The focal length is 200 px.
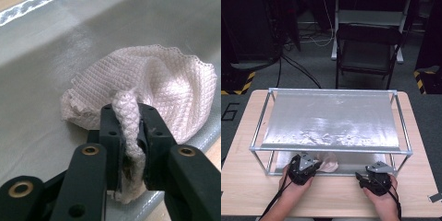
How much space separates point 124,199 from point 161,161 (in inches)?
1.26

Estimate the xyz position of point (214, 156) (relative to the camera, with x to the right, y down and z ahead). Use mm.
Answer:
(71, 31, 134)

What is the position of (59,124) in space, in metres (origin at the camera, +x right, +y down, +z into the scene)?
(-0.038, 0.011, 0.149)

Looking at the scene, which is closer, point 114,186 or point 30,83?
point 114,186

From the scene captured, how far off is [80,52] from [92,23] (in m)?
0.05

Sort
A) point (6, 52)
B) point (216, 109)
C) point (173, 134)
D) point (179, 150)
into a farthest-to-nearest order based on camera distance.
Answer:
1. point (6, 52)
2. point (216, 109)
3. point (173, 134)
4. point (179, 150)

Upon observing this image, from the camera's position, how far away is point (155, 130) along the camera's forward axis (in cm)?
7.9

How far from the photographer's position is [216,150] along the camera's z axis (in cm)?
13.6

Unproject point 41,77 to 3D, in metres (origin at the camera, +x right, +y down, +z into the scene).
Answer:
(-0.062, -0.029, 0.180)

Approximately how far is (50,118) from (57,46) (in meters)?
0.09

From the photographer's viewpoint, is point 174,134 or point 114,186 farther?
point 174,134

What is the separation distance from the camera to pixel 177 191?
6.7 centimetres

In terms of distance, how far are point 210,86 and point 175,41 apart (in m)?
0.10

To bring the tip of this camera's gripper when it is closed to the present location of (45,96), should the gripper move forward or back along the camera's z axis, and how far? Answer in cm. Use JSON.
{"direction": "forward", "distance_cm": 5.4}

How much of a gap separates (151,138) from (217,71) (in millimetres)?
139

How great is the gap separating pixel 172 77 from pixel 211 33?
0.423ft

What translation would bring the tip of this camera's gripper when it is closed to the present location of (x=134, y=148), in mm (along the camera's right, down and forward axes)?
(0, 8, -33)

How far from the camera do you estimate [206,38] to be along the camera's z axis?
0.21 meters

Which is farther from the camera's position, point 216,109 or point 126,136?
point 216,109

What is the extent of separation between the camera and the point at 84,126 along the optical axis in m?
0.14

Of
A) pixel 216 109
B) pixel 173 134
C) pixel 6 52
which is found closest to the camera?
pixel 173 134

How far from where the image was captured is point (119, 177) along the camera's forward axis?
7.9cm

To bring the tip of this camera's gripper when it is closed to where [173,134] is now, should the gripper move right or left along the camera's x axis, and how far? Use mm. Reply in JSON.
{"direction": "right", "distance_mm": 28}

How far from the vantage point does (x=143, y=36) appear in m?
0.21

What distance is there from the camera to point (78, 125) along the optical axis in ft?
0.46

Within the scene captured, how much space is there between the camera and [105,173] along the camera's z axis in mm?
62

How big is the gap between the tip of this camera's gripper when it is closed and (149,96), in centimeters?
2.2
